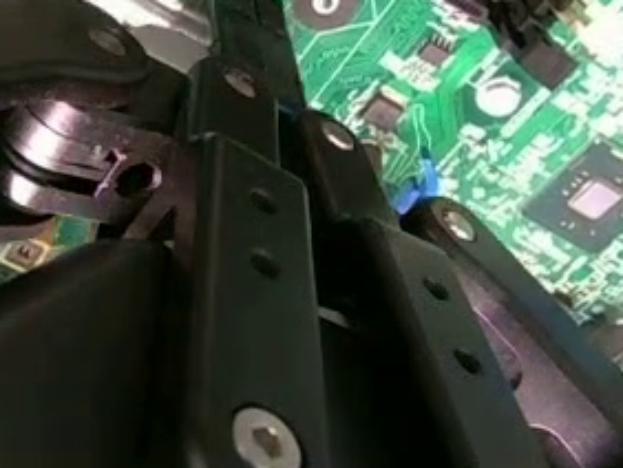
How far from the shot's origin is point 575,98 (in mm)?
178

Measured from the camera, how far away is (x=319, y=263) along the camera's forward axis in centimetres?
11.8

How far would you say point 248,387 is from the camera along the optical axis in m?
0.075

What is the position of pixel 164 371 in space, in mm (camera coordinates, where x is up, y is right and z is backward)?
(-12, -13, -77)

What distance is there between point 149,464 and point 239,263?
2.5 cm

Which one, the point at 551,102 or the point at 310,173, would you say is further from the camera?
the point at 551,102

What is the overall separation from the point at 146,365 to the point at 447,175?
0.118 m

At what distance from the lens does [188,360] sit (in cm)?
7.5

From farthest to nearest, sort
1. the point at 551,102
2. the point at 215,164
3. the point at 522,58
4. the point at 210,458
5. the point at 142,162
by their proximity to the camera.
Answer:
the point at 551,102 → the point at 522,58 → the point at 142,162 → the point at 215,164 → the point at 210,458

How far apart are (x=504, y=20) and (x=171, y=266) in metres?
0.087

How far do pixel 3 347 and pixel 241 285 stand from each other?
0.080 feet

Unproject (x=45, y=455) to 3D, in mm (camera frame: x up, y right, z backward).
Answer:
(-17, -21, -66)

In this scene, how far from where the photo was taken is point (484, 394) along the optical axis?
0.308ft

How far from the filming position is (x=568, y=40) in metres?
0.161

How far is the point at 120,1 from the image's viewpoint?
0.155 meters

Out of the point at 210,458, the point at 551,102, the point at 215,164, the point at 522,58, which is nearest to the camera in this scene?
the point at 210,458

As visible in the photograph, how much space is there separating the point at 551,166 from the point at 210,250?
116mm

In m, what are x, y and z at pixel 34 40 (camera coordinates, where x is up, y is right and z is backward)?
(0.024, -0.035, -0.106)

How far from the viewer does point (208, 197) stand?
0.096 metres

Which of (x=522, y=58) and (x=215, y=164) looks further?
(x=522, y=58)

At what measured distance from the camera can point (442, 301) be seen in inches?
4.13

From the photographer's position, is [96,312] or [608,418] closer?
[96,312]

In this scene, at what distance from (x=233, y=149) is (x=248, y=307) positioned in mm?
29
